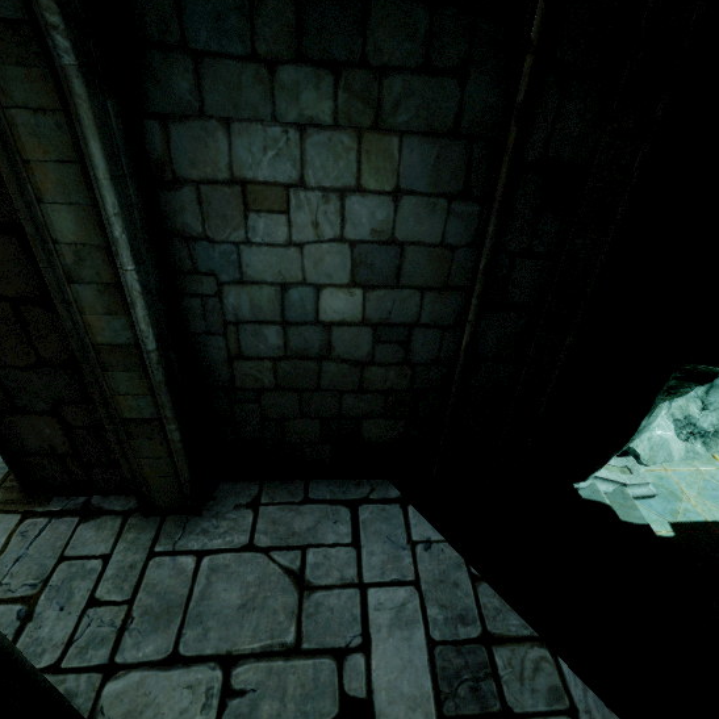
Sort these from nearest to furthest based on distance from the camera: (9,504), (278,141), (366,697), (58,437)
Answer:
(278,141) → (366,697) → (58,437) → (9,504)

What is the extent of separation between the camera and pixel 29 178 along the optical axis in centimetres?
227

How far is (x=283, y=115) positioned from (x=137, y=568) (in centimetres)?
356

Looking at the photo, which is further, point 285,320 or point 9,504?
point 9,504

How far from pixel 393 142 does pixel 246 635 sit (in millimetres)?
3561

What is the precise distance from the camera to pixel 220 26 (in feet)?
7.37

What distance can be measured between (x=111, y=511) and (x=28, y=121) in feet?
10.4

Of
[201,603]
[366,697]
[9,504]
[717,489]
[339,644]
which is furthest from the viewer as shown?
[717,489]

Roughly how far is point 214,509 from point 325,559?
1.16m

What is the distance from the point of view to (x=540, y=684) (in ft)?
9.53

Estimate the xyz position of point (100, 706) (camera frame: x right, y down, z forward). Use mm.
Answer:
(-1665, 2236, 2762)

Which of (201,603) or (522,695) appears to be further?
(201,603)

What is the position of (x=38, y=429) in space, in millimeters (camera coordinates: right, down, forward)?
(-2617, 569, 3550)

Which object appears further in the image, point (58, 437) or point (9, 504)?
point (9, 504)

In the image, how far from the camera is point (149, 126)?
8.18ft

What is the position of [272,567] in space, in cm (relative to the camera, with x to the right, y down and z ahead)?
(-72, 174, 355)

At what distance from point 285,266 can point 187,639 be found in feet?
9.15

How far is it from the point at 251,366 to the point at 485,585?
2671mm

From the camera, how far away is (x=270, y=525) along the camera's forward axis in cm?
387

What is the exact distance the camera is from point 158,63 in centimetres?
232

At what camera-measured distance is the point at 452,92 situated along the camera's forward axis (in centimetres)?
244

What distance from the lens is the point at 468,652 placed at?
3.06 metres

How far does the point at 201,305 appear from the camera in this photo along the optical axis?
3.14 metres
